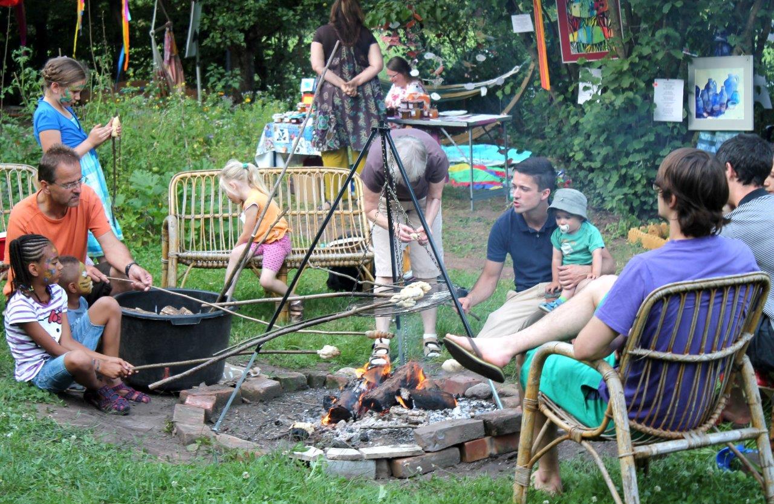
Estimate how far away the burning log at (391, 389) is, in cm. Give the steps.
Opposite edges: (364, 409), (423, 369)
Physical size ≈ 38.2 cm
Size in pixels = √((423 − 364)² + (409 − 369)²) = 71 px
Focal length ≈ 830 px
Distance = focal length × physical size / size in pixels = 830 × 38.2 / 71 = 446.6 cm
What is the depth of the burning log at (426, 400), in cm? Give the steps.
Opposite edges: (396, 399), (456, 399)
Physical size ≈ 32.3 cm
Size in pixels = 456 − 396 = 60 px
Distance = focal length × physical size / size in pixels = 830 × 32.3 / 60 = 446.8 cm
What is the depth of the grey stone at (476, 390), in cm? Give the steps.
Opposite edges: (463, 394), (492, 394)
Physical size ≈ 15.9 cm
Size in pixels = 492 − 463 = 29 px
Distance = focal length × physical size / size in pixels = 830 × 15.9 / 29 = 455.1 cm
